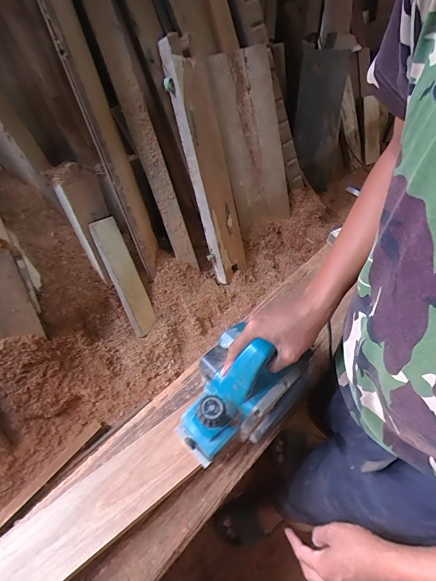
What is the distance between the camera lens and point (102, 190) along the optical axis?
42.59 inches

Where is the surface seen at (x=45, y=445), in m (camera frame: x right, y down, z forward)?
(-0.556, 0.499, 1.034)

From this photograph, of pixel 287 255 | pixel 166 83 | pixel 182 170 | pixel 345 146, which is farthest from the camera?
pixel 345 146

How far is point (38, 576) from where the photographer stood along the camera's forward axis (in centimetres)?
41.4

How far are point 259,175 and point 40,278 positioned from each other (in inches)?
35.31

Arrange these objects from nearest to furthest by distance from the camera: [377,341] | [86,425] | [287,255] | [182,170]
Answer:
[377,341], [86,425], [182,170], [287,255]

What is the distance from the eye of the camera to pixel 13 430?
3.309ft

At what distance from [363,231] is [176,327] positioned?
86.9 cm

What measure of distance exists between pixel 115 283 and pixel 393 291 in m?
0.96

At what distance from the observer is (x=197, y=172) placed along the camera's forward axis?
1.08 metres

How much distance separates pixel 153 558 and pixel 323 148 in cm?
182.5

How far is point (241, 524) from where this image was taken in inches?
40.08

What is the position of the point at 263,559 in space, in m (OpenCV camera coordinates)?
(0.138, 0.823, 0.985)

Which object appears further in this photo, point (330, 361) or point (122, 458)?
point (330, 361)

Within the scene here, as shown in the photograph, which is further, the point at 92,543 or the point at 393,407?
the point at 92,543

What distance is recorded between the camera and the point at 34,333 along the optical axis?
3.340 feet

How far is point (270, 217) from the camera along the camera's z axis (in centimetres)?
136.8

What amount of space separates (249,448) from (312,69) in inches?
63.68

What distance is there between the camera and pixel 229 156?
116.6 cm

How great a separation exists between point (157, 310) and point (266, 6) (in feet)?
4.33

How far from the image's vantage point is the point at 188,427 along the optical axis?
494 millimetres

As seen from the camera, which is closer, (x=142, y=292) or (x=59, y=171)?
(x=59, y=171)

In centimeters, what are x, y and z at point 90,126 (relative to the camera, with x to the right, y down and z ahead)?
(-34.7, -44.8, 87.9)
